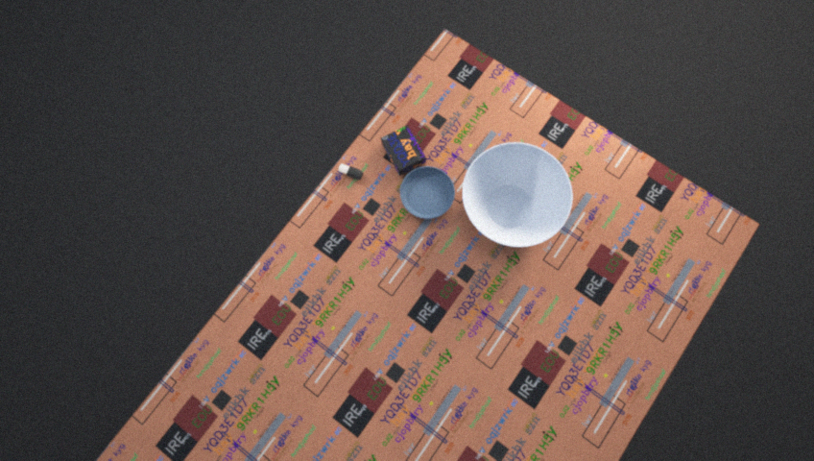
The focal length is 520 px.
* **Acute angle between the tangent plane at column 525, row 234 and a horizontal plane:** 51 deg
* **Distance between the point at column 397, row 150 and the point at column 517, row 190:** 197 millimetres
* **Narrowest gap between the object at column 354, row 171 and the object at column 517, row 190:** 165 millimetres
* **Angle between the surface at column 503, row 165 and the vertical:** 37 deg
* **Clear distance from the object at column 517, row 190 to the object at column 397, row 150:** 80 millimetres
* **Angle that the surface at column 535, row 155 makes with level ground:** 68 deg
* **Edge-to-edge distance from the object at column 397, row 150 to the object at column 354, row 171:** 48 millimetres
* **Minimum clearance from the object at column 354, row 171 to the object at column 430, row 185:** 65 millimetres
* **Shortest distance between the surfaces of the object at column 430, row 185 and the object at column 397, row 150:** 7 millimetres
